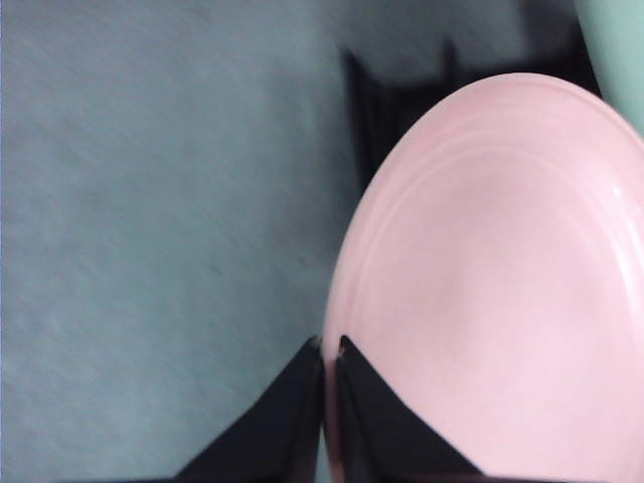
Q1. Need depth of the spot at (x=61, y=286) from the camera. Roughly is fine. Tell me briefly.
A1. 40 centimetres.

Q2. Quick sanity check: the spot at (x=209, y=40) more than 58 centimetres out from the camera? (yes/no)
A2. no

Q3. How far into the scene is the spot at (x=7, y=307), counting from the camera? Roughly is fine. Tell me briefly.
A3. Looks like 40 centimetres.

Q4. Say the depth of the spot at (x=206, y=225). Roughly is fine. Tell me briefly.
A4. Around 39 centimetres.

Q5. does the spot at (x=334, y=185) sit closer to the lens than the spot at (x=581, y=240) does
(yes/no)
A5. no

Q6. In this picture, how far from the camera is the spot at (x=420, y=24)? Roughly is fine. Tell me briefly.
A6. Around 40 centimetres.

Q7. How much is the distance from the spot at (x=209, y=40) to the spot at (x=420, y=24)? Roughly is fine. Tell me briefly.
A7. Straight line: 19 centimetres.

